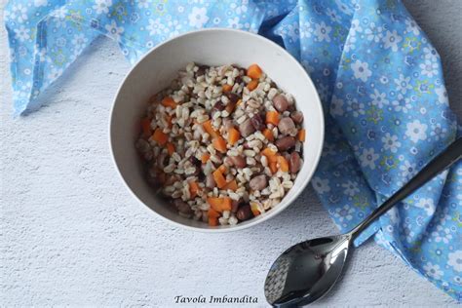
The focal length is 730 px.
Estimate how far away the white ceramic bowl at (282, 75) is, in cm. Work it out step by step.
Endpoints: (108, 131), (324, 131)
True size: about 17.0 cm
Size in the image = 324 - 108 = 216 px
Distance from the camera = focal length * true size / size in the image = 730 * 17.0 / 216 = 57.5 cm
